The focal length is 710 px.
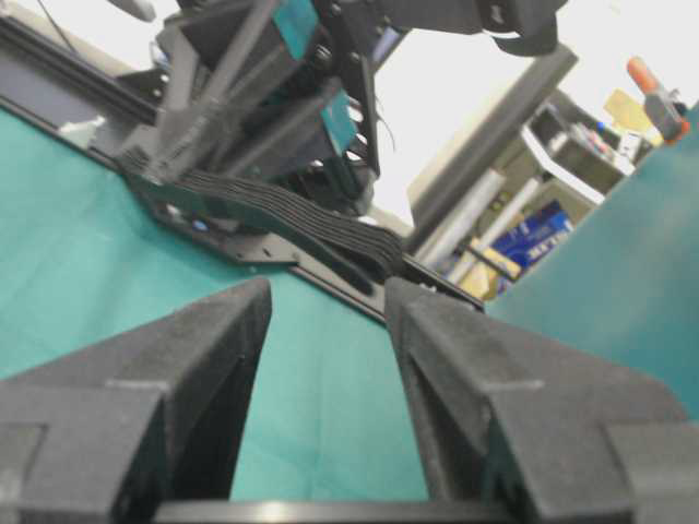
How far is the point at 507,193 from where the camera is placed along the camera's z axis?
294.8 cm

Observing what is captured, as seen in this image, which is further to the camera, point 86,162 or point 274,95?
point 86,162

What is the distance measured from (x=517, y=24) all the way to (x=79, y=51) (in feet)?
2.907

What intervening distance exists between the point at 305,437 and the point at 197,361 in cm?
49.5

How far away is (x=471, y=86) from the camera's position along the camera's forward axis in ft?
8.811

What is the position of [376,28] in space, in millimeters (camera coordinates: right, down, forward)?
(13, -102, 299)

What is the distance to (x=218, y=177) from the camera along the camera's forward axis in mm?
214

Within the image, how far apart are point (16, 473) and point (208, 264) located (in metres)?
0.623

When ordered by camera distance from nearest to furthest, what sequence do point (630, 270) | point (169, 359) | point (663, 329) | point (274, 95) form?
point (169, 359), point (274, 95), point (663, 329), point (630, 270)

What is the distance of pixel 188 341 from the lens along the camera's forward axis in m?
0.106

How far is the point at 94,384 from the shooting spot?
8.7cm

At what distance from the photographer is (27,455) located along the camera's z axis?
0.076 m

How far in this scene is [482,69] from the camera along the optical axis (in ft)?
8.704

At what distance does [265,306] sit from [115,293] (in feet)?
1.504

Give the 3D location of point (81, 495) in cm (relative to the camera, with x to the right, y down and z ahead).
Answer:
(-2.8, 2.4, 7.6)

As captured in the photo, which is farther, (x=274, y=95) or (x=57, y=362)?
(x=274, y=95)

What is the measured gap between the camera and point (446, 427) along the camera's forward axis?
0.124 m

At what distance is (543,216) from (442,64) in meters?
0.692

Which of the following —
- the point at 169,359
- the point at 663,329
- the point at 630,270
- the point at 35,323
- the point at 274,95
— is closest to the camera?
the point at 169,359

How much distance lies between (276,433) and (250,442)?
0.100ft

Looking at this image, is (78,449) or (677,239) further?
(677,239)

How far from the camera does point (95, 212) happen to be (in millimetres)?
648

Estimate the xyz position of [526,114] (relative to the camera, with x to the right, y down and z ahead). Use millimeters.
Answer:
(687, -594, 2690)
